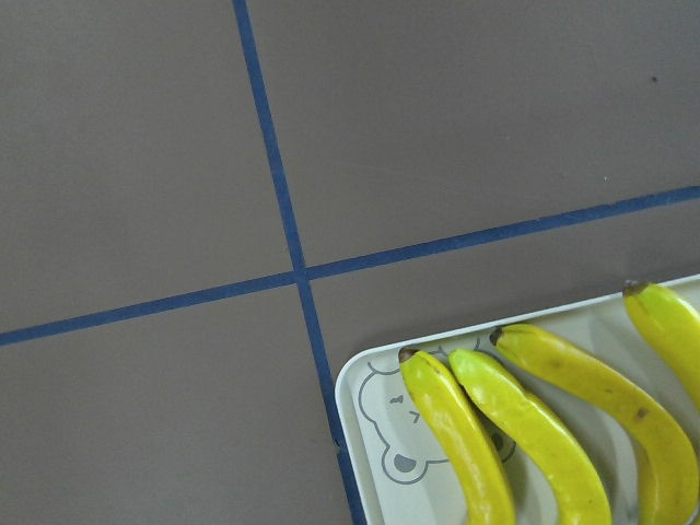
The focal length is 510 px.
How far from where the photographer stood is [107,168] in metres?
0.392

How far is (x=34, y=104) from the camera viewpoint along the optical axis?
1.291 feet

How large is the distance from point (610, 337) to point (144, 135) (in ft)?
1.257

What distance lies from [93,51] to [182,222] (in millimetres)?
148

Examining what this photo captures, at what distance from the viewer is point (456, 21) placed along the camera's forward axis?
1.228 ft

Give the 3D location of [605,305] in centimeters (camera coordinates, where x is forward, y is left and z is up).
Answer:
(37.6, -18.8, -3.0)

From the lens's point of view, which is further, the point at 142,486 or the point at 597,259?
the point at 142,486

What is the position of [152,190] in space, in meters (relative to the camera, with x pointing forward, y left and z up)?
(0.391, 0.152, 0.057)

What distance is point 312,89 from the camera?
1.252 feet

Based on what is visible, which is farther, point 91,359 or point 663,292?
point 91,359

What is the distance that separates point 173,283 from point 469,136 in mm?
251

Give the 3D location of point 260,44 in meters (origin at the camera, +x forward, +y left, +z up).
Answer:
(0.382, 0.067, 0.166)

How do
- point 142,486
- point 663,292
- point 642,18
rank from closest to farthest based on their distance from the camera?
1. point 663,292
2. point 642,18
3. point 142,486

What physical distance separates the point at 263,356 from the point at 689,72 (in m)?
0.378

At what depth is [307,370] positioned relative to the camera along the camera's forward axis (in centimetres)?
39.1

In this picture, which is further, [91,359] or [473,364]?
[91,359]

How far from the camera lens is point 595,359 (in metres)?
0.349

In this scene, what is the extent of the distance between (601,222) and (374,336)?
7.38 inches

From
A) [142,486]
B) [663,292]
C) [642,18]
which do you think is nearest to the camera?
[663,292]

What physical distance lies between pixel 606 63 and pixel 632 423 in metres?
0.256

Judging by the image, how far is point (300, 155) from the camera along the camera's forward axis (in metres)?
0.384

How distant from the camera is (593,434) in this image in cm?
38.3

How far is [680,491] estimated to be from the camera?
34.8 centimetres
